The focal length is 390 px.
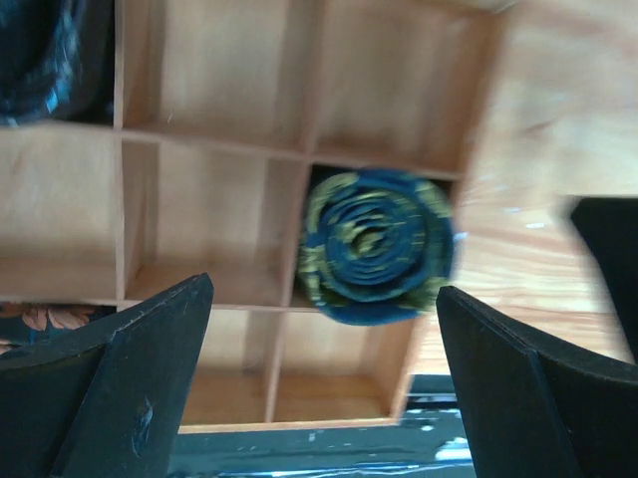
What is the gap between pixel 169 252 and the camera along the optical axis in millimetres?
236

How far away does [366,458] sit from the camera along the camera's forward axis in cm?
34.0

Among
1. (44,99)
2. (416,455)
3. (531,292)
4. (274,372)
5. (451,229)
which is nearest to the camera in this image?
(44,99)

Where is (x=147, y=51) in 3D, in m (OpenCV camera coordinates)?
(-0.090, -0.097, 0.195)

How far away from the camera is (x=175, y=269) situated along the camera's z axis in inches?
9.36

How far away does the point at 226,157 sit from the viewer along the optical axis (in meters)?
0.22

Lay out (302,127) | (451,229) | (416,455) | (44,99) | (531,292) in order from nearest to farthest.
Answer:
(44,99)
(451,229)
(302,127)
(531,292)
(416,455)

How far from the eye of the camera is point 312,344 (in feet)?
0.92

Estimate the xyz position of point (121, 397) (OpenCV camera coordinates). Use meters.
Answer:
(-0.046, 0.035, 0.087)

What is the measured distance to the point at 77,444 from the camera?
7.2cm

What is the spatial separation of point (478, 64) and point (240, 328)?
221 mm

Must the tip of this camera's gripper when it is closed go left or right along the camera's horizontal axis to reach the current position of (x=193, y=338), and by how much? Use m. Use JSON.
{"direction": "left", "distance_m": 0.044}

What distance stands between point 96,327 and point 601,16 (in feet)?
1.03

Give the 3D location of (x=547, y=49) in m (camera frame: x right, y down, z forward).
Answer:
(0.138, -0.120, 0.239)

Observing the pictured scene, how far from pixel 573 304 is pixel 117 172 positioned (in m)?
0.35

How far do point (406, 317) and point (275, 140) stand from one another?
12.5 cm

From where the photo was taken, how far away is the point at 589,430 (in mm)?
63

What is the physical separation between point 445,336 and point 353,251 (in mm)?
83

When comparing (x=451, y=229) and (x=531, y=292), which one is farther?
(x=531, y=292)

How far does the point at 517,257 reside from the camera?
11.52 inches

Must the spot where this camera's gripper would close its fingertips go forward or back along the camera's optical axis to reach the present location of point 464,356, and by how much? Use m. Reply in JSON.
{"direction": "back", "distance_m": 0.028}

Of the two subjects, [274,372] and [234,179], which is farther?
[274,372]

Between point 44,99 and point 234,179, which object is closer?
point 44,99

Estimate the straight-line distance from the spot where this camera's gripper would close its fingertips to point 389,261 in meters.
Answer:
0.08

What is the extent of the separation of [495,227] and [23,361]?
10.91 inches

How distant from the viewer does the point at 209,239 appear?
0.24 m

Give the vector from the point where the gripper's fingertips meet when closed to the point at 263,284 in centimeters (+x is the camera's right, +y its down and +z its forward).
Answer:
(-3.6, 0.7, 8.5)
